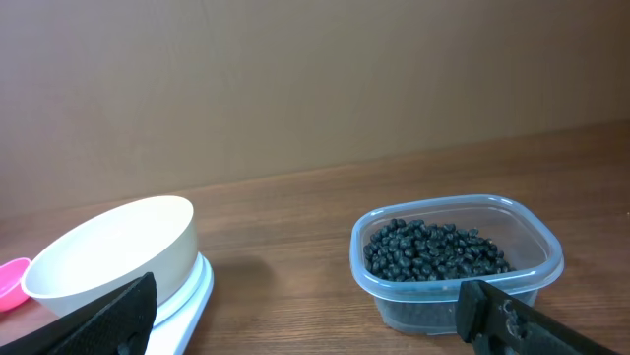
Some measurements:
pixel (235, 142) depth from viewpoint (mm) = 638
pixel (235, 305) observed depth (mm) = 353
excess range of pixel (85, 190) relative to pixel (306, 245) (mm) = 300
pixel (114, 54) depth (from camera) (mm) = 582
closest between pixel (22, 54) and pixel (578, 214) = pixel (578, 214)
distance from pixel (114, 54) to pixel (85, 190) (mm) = 332
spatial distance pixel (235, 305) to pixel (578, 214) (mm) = 405
